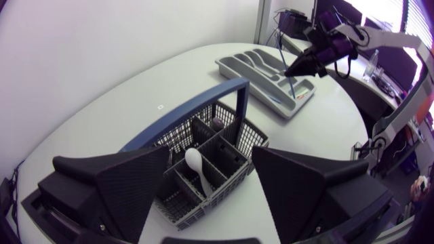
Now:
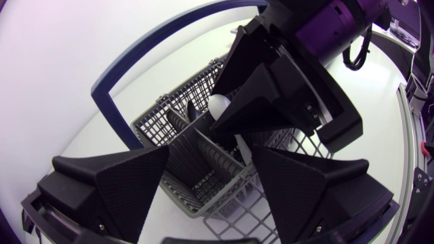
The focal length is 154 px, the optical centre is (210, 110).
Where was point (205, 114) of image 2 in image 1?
[182, 161]
